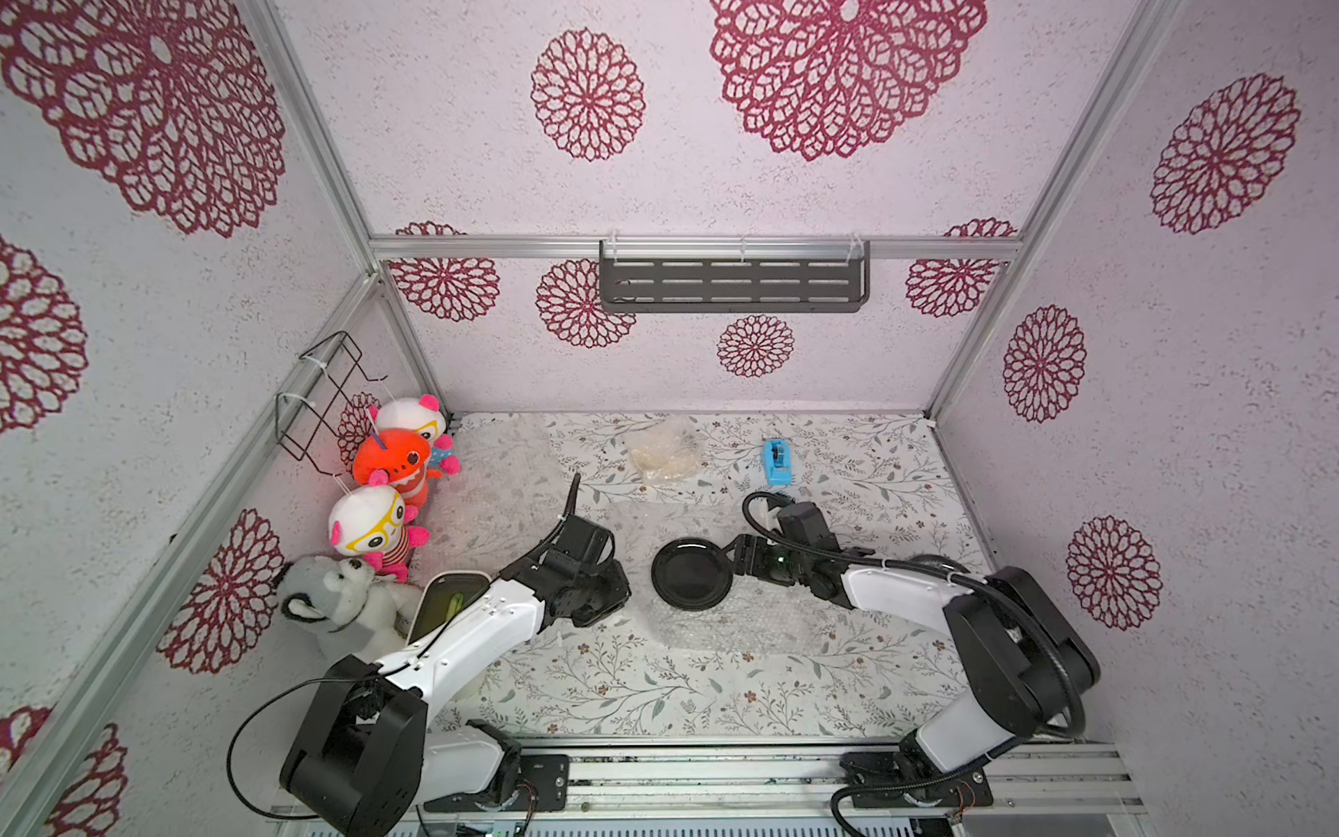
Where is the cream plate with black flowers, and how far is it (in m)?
(662, 448), 1.117 m
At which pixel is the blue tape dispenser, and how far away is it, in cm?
(778, 455), 110.6 cm
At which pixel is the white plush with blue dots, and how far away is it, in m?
(422, 416), 0.959 m
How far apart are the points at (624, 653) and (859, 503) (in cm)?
56.6
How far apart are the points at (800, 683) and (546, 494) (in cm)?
61.0
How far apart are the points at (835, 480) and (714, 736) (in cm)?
58.0
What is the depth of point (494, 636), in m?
0.528
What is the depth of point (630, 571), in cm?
97.8
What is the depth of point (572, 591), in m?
0.638
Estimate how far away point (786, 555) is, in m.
0.808
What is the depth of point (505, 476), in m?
1.121
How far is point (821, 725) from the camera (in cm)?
81.1
